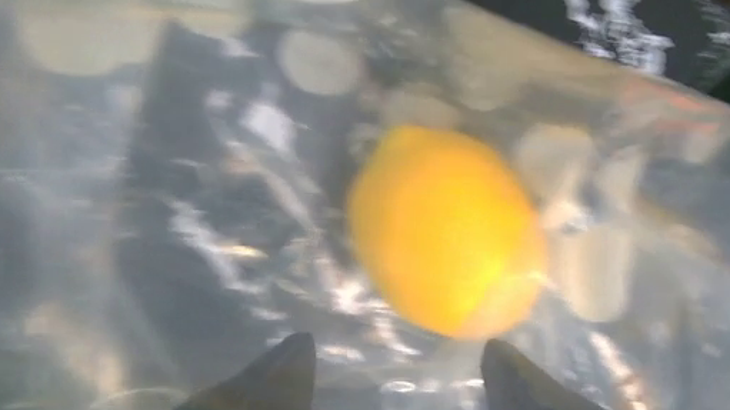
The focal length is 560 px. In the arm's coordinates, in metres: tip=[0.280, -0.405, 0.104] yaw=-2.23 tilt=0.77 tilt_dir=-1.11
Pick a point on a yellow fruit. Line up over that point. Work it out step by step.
Yellow fruit: pixel (450, 245)
Going straight down, the gripper lands at: (316, 286)
Offset right in the image ≈ 0.041 m
Offset up in the image ≈ 0.020 m
Image right, in the arm's axes = (cos(yaw), sin(yaw)) = (cos(-2.23), sin(-2.23)) = (-0.612, -0.790)
Image up, in the arm's axes = (-sin(yaw), cos(yaw)) = (0.790, -0.612)
Move = offset right × image right + offset up × image up = 0.041 × (-0.612, -0.790) + 0.020 × (0.790, -0.612) = (-0.009, -0.045) m
Goal = tip + move = (0.280, -0.405) + (-0.009, -0.045) = (0.271, -0.450) m
Distance to move = √((-0.009)² + (-0.045)²) = 0.046 m
Lined up to begin with (within 0.02 m)? 0.046 ≥ 0.02, so no
